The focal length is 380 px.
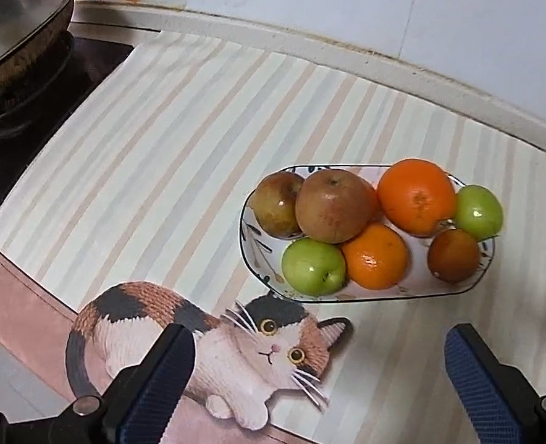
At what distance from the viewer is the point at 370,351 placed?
1.140 ft

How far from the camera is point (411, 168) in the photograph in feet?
1.172

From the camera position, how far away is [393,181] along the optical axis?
1.189 ft

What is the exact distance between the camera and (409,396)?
1.057 ft

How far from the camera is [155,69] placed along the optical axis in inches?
22.13

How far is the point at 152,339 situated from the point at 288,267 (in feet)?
0.529

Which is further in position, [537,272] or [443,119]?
[443,119]

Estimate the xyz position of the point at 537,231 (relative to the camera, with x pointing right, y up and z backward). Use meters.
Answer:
(0.337, -0.013, -0.401)

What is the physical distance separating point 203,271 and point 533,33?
1.610 ft

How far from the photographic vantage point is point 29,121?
512mm

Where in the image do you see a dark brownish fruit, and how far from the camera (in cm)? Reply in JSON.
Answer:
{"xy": [453, 254], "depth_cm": 33.2}

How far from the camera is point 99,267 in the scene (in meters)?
0.401

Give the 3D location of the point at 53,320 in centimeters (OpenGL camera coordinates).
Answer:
(-25.4, -11.0, -37.1)

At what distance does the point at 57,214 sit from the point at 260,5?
1.367 ft

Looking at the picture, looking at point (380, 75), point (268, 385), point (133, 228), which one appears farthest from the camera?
point (380, 75)

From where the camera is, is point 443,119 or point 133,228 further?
point 443,119

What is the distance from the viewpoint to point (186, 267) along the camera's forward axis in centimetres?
39.8

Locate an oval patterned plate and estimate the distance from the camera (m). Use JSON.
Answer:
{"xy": [252, 259], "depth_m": 0.373}

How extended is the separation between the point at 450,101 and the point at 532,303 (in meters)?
0.309
